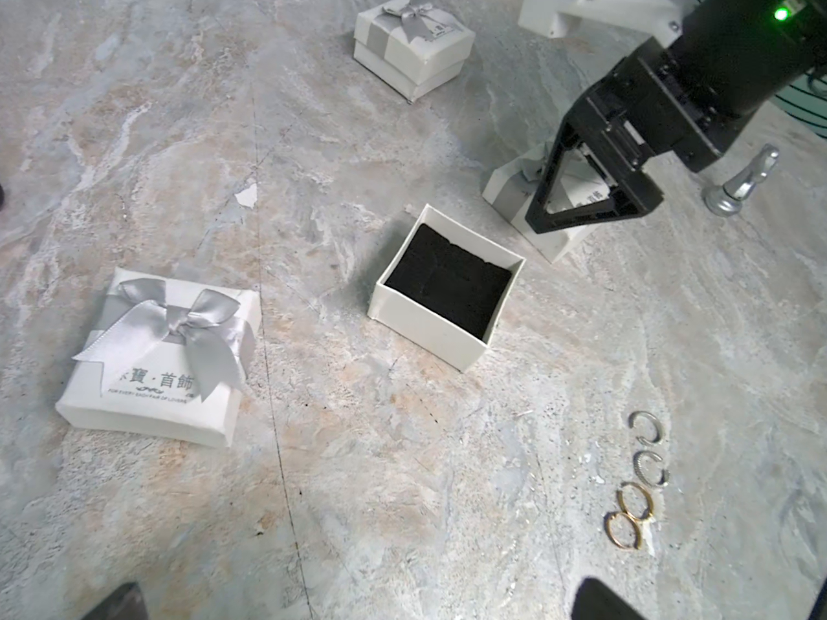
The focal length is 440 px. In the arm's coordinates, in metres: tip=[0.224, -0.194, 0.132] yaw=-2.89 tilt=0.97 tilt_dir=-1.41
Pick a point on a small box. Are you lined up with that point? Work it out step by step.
Small box: pixel (468, 293)
Going straight down, the gripper lands at: (322, 596)
Gap right in the image ≈ 0.086 m
Gap up in the image ≈ 0.158 m
Image right, in the arm's axes = (cos(yaw), sin(yaw)) = (cos(-2.89), sin(-2.89)) = (-0.969, -0.249)
Image up, in the arm's axes = (-sin(yaw), cos(yaw)) = (0.249, -0.969)
Move = gap right × image right + gap up × image up = 0.086 × (-0.969, -0.249) + 0.158 × (0.249, -0.969) = (-0.044, -0.175) m
New position = tip + move = (0.224, -0.194) + (-0.044, -0.175) = (0.180, -0.369) m
Distance to move = √((-0.044)² + (-0.175)²) = 0.180 m
Lined up (within 0.02 m)? 0.180 ≥ 0.02, so no
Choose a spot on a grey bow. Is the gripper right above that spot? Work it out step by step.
Grey bow: pixel (219, 336)
Going straight down, the gripper lands at: (322, 596)
Gap right in the image ≈ -0.057 m
Gap up in the image ≈ 0.103 m
Image right, in the arm's axes = (cos(yaw), sin(yaw)) = (cos(-2.89), sin(-2.89)) = (-0.969, -0.249)
Image up, in the arm's axes = (-sin(yaw), cos(yaw)) = (0.249, -0.969)
Move = gap right × image right + gap up × image up = -0.057 × (-0.969, -0.249) + 0.103 × (0.249, -0.969) = (0.081, -0.086) m
New position = tip + move = (0.224, -0.194) + (0.081, -0.086) = (0.305, -0.280) m
Distance to move = √(0.081² + (-0.086)²) = 0.118 m
Lined up (within 0.02 m)? 0.118 ≥ 0.02, so no
